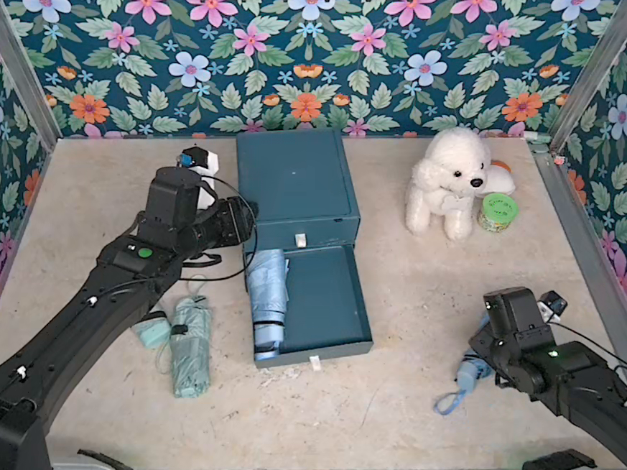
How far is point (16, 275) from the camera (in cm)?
100.7
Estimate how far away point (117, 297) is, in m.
0.542
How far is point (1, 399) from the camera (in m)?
0.430
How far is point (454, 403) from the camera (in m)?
0.857
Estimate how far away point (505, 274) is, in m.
1.001
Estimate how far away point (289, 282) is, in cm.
88.5
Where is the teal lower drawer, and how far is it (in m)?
(327, 313), 0.877 m
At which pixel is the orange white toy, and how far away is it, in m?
(500, 180), 1.093 m
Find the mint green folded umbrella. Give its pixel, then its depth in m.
(191, 318), 0.888 m
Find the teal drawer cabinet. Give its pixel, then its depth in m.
(301, 186), 0.858 m
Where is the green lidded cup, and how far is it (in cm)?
(497, 211), 104.0 cm
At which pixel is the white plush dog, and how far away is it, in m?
(444, 183), 0.961 m
